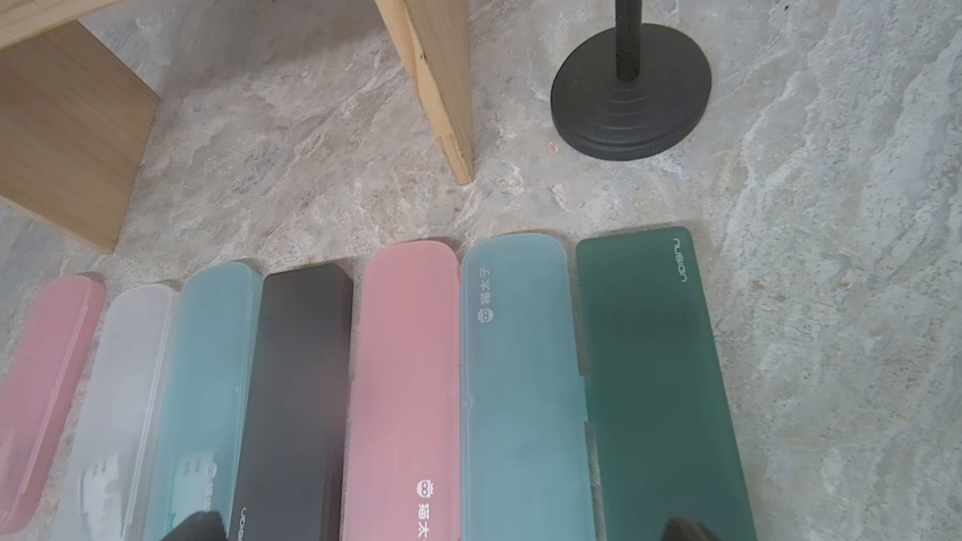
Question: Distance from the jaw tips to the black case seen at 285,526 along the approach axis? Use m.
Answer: approx. 0.135 m

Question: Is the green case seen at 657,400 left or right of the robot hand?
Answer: right

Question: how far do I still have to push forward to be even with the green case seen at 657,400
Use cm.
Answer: approx. 13.9 cm

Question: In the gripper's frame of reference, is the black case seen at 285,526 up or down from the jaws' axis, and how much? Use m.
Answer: down 0.182 m

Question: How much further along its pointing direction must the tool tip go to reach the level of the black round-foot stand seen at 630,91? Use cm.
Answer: approx. 29.3 cm

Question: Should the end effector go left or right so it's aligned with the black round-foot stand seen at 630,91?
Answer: right

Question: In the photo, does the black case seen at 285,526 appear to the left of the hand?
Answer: yes

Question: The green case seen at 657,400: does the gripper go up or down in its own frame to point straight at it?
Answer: down

